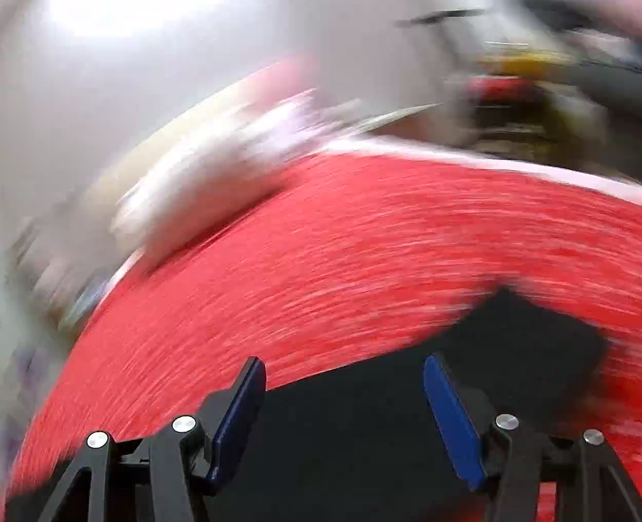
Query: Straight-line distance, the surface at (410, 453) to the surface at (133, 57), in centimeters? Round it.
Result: about 216 centimeters
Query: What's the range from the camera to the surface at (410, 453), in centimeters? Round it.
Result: about 16 centimeters
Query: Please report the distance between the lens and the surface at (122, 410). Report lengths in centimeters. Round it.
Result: about 39 centimeters
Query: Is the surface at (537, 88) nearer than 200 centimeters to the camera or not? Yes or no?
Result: yes
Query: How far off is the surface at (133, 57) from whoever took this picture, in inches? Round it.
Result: about 53 inches
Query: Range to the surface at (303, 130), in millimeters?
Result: about 1484 millimeters
